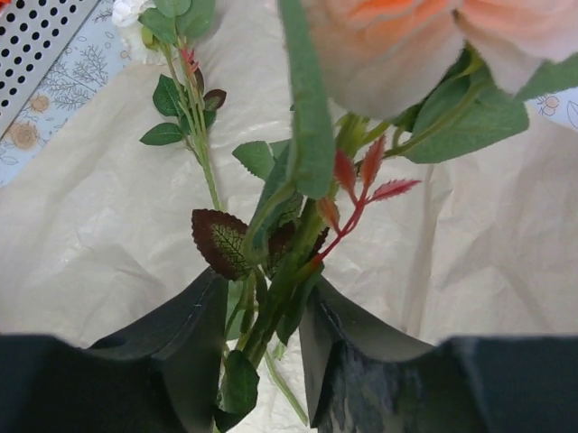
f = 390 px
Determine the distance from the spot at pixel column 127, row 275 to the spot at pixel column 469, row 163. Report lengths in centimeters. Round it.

32

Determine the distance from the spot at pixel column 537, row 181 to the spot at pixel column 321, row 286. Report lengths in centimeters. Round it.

26

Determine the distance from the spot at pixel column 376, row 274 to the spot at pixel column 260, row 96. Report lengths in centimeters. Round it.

20

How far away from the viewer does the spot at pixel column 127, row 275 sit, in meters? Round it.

0.37

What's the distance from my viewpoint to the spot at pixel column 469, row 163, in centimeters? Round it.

33

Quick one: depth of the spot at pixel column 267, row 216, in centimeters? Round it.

11

